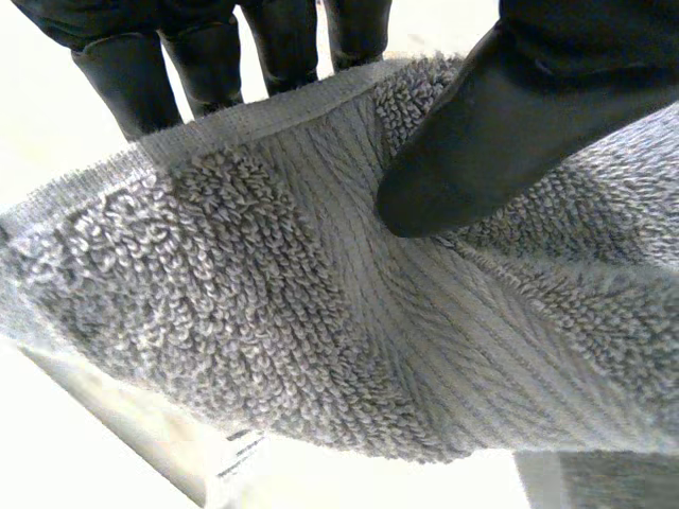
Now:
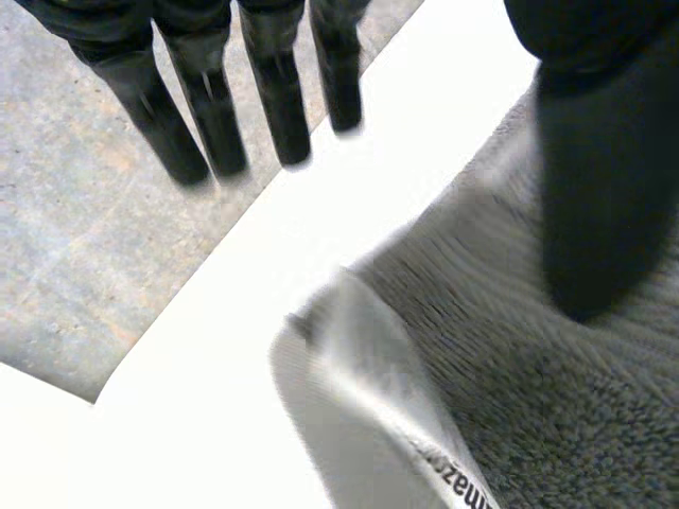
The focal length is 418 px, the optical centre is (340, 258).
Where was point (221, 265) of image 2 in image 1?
[448, 492]
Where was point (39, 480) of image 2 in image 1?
out of view
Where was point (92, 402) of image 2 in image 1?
out of view
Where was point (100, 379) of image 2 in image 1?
out of view
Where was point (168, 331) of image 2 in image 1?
out of view
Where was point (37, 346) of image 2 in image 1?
out of view
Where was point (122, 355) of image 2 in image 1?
out of view
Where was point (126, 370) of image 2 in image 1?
out of view
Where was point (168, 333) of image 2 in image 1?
out of view
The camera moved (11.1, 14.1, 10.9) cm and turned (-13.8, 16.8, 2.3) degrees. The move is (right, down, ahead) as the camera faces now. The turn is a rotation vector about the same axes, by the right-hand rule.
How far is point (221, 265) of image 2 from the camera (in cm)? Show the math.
Same point in image 1: (448, 492)
Lens distortion: small
Without the rotation = (448, 492) rotated by (13.8, -16.8, -2.3) degrees = (325, 366)
Shift in x = 325 - 221 = 104 px
Pixels from centre = 325 - 340 = -15 px
Depth = (focal length × move right - pixels from centre × move ahead) / shift = (418 × 11.1 - (-15) × 10.9) / 104 = (4639.8 - (-163.5)) / 104 = 4803.3 / 104 = 46.2 cm
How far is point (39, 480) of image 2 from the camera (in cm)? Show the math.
Same point in image 1: out of view, so can't triangulate
Estimated depth ≈ 36.4 cm
